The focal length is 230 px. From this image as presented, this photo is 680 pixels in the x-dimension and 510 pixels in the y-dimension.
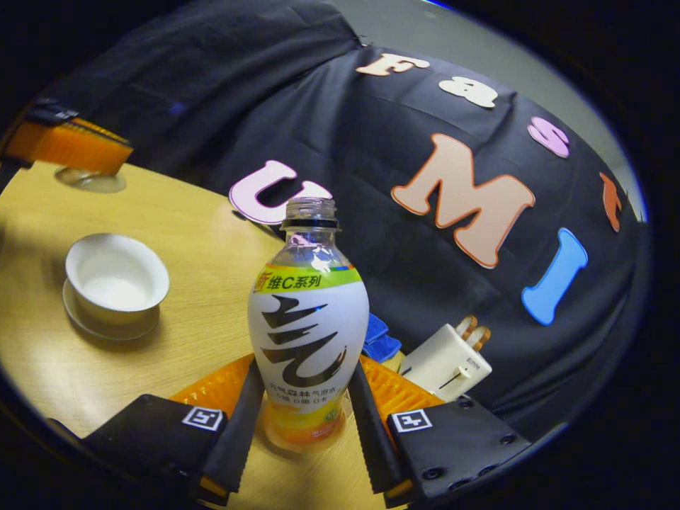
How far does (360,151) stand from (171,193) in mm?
648

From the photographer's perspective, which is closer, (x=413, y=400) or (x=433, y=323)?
(x=413, y=400)

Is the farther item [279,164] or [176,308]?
[279,164]

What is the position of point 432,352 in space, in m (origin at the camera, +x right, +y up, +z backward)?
(0.189, -0.213, -0.383)

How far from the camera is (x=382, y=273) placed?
2.266ft

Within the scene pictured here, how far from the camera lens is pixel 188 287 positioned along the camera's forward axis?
262 millimetres

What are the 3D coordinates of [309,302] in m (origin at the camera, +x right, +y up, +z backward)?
(-0.013, -0.023, -0.095)

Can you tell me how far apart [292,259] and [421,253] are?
593 millimetres

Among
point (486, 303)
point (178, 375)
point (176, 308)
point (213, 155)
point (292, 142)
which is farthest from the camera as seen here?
point (292, 142)

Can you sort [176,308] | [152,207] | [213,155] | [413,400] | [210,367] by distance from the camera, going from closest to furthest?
[413,400]
[210,367]
[176,308]
[152,207]
[213,155]

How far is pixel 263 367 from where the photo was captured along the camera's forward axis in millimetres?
104

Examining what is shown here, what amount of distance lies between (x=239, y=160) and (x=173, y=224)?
580 mm

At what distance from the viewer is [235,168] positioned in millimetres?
803

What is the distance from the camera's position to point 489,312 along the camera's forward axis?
542 mm

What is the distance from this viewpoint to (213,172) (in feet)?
2.58

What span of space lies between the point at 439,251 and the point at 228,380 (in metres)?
0.63

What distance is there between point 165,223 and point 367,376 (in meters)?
0.45

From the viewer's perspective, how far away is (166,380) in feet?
0.40

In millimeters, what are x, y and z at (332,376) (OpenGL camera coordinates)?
(-2, -71, -102)

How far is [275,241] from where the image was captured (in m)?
0.77

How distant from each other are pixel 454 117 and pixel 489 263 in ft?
1.90

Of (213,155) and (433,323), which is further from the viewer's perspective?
(213,155)

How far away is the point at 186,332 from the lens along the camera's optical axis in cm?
19.5
